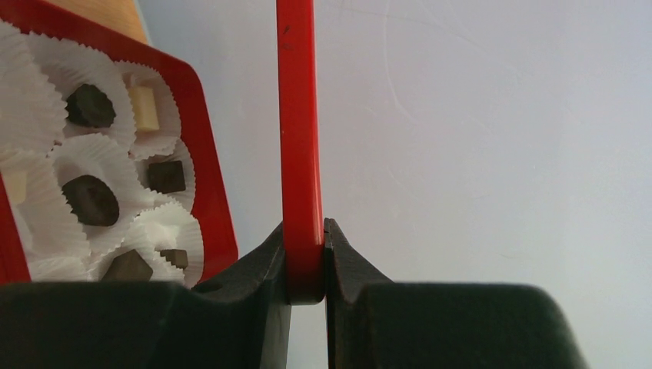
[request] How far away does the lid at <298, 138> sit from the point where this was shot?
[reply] 10.9 cm
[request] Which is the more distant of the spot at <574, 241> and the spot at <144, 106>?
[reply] the spot at <574, 241>
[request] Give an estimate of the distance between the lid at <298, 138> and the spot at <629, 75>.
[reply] 43.1 cm
